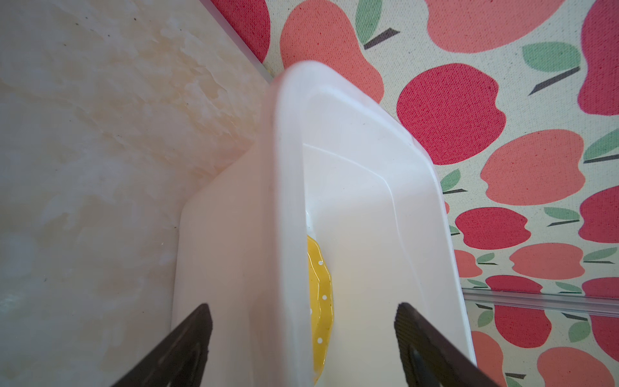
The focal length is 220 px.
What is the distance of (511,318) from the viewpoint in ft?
2.25

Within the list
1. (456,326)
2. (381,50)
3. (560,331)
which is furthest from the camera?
(560,331)

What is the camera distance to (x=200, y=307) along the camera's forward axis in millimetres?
88

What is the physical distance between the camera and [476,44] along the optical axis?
269 millimetres

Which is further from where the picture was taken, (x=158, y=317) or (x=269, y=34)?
(x=269, y=34)

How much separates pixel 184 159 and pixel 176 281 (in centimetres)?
11.0

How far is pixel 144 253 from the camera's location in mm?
184

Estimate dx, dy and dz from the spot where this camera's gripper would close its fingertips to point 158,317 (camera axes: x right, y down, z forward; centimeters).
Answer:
(-12.4, 5.0, 8.7)

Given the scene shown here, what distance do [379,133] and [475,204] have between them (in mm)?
443

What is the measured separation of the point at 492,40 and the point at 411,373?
35.0 centimetres

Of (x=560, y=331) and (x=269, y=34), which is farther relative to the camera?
(x=560, y=331)

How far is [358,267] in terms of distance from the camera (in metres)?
0.26

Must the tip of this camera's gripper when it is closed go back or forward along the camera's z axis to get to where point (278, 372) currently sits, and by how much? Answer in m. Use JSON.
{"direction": "back", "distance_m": 0.019}

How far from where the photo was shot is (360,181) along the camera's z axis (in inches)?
9.87

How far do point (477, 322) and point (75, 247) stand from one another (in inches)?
39.99

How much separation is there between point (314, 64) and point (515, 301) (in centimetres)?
96.5

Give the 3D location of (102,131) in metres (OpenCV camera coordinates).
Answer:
(-0.169, -0.045, 0.180)

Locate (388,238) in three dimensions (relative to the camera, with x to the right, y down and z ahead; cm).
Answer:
(9.5, 5.3, 24.7)

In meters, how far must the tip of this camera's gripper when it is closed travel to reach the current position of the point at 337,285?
0.20

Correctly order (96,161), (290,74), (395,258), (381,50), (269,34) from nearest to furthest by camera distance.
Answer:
(290,74) < (96,161) < (395,258) < (381,50) < (269,34)

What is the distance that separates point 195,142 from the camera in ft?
0.77

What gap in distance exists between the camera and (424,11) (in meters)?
0.26

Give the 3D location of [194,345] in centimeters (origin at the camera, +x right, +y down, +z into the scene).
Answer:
(-4.1, 5.4, 8.0)

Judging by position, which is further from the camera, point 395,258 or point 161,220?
point 395,258

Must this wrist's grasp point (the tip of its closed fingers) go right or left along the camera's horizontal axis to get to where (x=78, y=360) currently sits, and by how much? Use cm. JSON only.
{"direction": "left", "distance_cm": 15.5}

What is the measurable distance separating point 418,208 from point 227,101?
0.843 ft

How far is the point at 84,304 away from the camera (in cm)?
15.4
